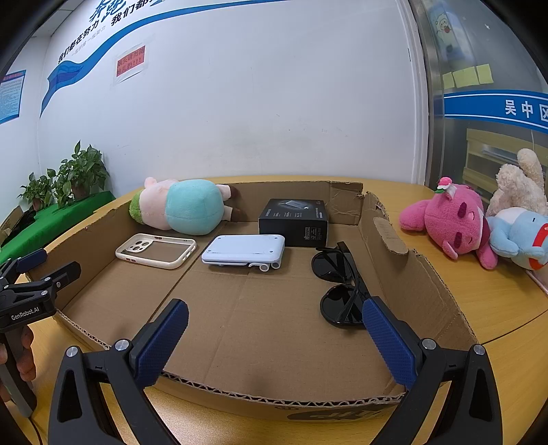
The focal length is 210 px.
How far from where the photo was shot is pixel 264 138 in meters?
0.782

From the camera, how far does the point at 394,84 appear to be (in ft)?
1.918

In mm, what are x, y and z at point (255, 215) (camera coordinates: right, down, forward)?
(-37, -42, 404)

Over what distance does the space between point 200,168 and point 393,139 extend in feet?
2.788

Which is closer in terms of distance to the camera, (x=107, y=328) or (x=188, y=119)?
(x=107, y=328)

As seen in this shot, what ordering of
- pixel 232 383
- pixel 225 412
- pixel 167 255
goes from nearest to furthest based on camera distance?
1. pixel 225 412
2. pixel 232 383
3. pixel 167 255

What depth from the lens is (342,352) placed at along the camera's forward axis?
0.154 meters

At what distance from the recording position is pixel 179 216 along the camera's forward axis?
316 millimetres

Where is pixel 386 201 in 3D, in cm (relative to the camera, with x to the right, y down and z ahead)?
(31.2, -9.9, 52.3)

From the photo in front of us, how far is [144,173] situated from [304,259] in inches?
40.14

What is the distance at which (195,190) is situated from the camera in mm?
319

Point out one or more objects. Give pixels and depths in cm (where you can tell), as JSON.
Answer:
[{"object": "shallow cardboard box", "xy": [394, 236], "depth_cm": 19.8}, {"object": "black box", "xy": [294, 221], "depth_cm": 29.4}, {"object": "pink plush", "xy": [452, 224], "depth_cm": 24.7}, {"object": "white phone case", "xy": [156, 251], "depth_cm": 31.0}, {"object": "blue plush", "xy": [521, 236]}, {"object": "cream plush", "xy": [521, 183]}]

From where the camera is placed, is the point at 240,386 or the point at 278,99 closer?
the point at 240,386

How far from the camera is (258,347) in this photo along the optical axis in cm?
16.4

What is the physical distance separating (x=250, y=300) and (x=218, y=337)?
0.186 feet

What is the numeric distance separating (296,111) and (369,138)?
316mm

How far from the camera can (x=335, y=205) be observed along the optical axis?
371 millimetres

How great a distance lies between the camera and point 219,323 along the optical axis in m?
0.189
